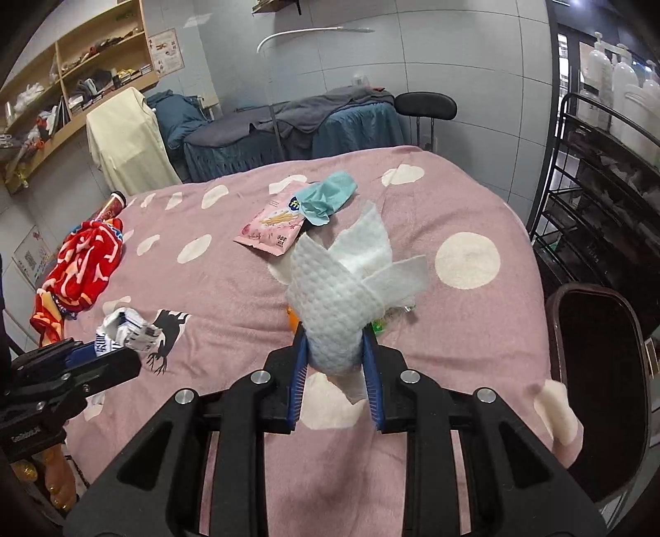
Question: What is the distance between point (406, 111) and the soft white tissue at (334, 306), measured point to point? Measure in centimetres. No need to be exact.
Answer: approx. 124 centimetres

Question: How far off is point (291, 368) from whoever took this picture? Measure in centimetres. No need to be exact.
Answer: approx. 8 centimetres

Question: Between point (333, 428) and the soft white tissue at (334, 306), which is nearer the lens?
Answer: the soft white tissue at (334, 306)

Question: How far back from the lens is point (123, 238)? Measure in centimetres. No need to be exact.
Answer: approx. 54 centimetres

